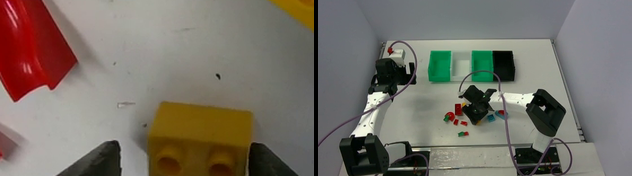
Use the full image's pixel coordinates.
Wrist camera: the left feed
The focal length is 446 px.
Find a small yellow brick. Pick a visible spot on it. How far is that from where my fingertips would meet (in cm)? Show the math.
Where the fingertips would meet: at (183, 153), depth ≈ 14.9 cm
Small yellow brick: at (199, 158), depth ≈ 13.6 cm
Forward = object depth - fingertip depth = 13.6 - 14.9 = -1.3 cm
Right of the fingertips ≈ 0.5 cm
Down from the fingertips ≈ 0.0 cm
Distance = √(forward² + right² + down²) = √((-1.3)² + 0.5² + 0.0²) = 1.4 cm
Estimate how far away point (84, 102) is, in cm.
15.6
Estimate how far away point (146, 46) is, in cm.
14.0
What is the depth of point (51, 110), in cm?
16.0
